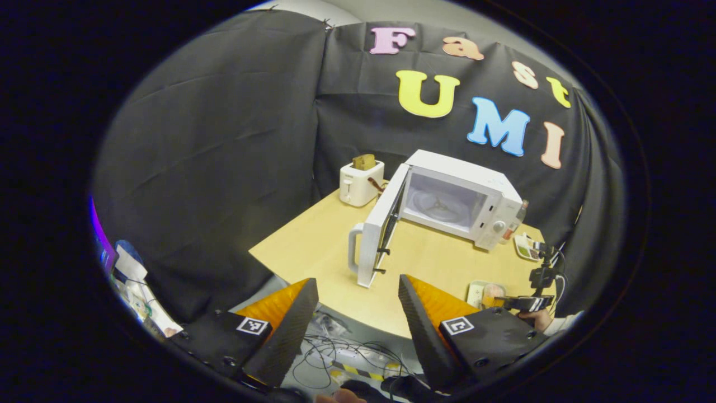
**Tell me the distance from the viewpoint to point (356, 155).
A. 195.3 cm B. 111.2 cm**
B

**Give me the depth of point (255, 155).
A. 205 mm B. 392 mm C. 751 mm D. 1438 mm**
C

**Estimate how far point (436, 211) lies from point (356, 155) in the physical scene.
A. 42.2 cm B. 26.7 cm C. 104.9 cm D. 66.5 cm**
D

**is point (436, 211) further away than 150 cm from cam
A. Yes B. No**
B

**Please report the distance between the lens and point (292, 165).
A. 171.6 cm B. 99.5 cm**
B

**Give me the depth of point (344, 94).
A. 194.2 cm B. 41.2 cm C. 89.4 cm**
C

